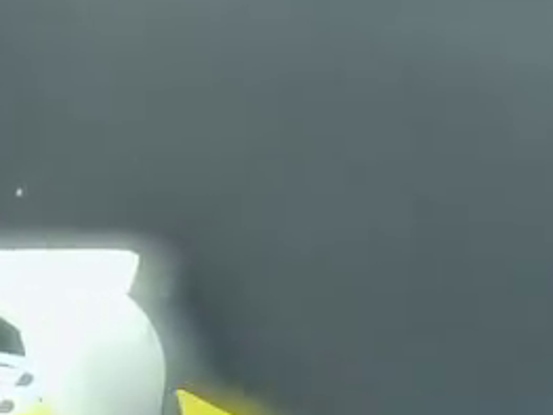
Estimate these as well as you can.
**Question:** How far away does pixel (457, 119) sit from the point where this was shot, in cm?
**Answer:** Around 23.0 cm

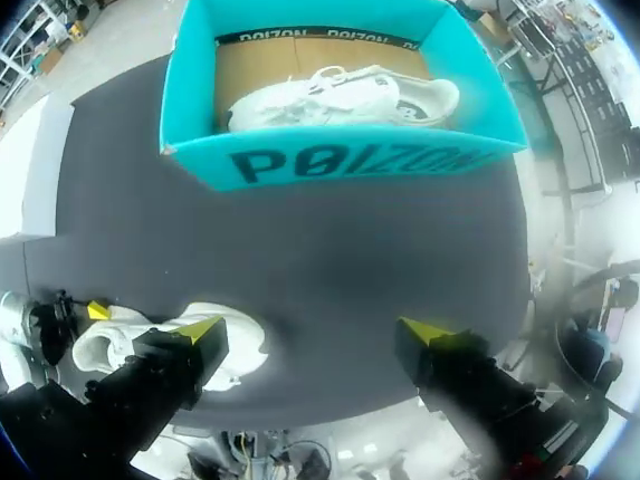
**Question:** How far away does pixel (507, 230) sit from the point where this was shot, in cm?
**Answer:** Around 37.2 cm

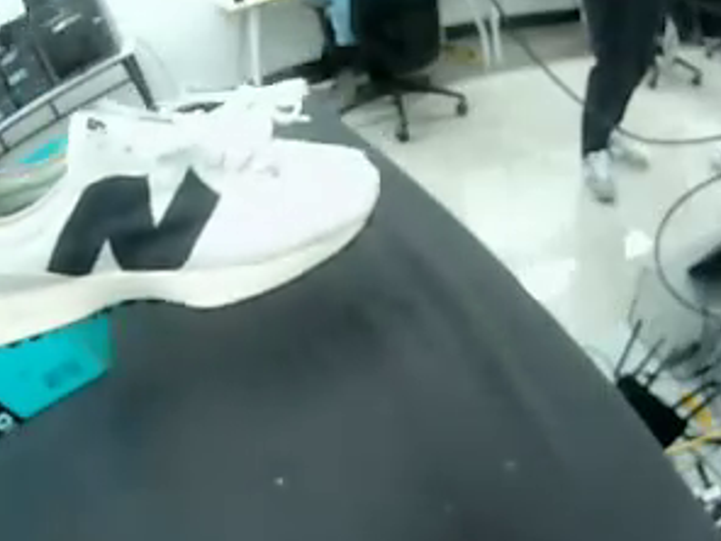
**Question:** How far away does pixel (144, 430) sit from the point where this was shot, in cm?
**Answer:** Around 42.4 cm

